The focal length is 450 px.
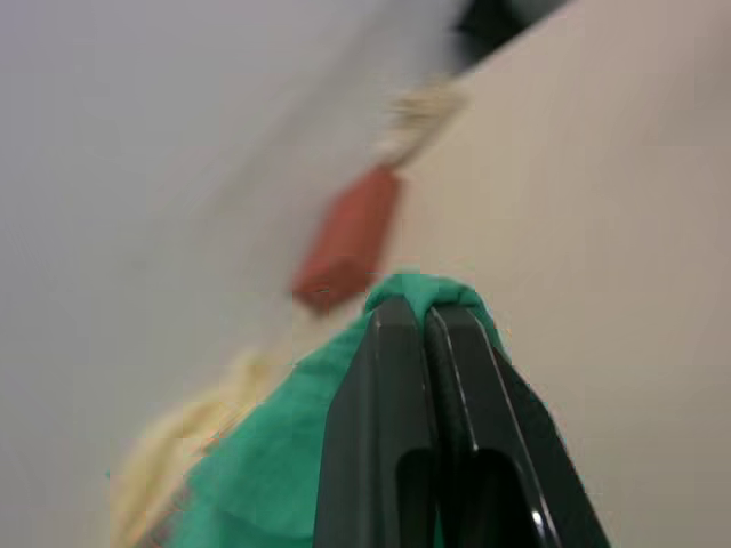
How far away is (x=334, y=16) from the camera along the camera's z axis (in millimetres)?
777

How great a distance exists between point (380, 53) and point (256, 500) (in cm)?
83.5

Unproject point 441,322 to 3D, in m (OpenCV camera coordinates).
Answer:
(0.013, 0.008, 0.076)

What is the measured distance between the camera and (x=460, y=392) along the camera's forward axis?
6.3cm

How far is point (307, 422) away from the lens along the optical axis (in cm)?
10.6

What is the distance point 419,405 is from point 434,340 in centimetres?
1.5

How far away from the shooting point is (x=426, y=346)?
76 millimetres

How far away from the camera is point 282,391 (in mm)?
116

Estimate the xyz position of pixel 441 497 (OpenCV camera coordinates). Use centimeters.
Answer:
(1.1, 3.2, 6.3)

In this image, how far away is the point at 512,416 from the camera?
6.1 cm

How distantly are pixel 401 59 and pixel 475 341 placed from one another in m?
0.85

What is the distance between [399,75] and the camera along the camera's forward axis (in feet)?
2.67

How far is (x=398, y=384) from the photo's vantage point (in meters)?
0.06

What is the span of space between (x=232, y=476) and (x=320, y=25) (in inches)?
32.11

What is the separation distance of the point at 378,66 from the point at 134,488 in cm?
73.4

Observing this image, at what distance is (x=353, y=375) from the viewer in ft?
0.23

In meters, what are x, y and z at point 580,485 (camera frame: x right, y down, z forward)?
(0.028, 0.027, 0.057)
